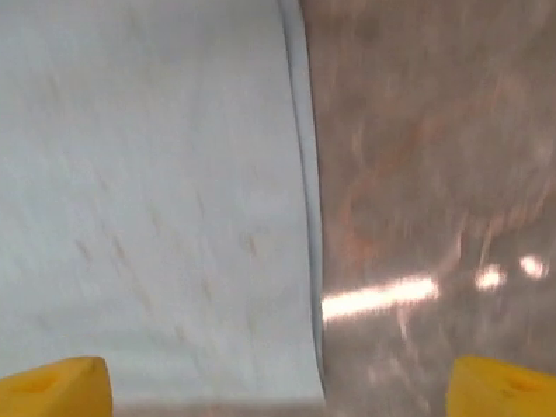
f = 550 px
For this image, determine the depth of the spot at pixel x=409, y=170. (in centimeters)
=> 17cm.
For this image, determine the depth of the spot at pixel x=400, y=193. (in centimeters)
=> 18cm.
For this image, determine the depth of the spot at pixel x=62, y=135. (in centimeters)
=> 18cm.
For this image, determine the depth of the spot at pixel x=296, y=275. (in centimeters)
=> 19cm.
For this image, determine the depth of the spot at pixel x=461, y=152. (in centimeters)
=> 17cm.
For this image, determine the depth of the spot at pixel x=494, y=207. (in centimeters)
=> 17cm.
